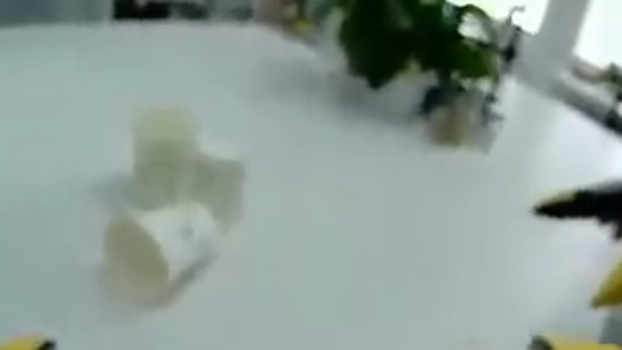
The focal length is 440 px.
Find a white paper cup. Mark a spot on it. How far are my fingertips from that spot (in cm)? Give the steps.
Where the fingertips would meet: at (276, 328), depth ≈ 12.4 cm
White paper cup: at (158, 248), depth ≈ 32.1 cm
Forward = object depth − fingertip depth = 32.1 − 12.4 = 19.7 cm
Right of the fingertips ≈ -9.4 cm
Down from the fingertips ≈ 1.8 cm
Distance = √(forward² + right² + down²) = √(19.7² + (-9.4)² + 1.8²) = 21.9 cm
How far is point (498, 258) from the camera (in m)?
0.509
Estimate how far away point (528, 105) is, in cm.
142.6
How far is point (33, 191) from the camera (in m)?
0.413
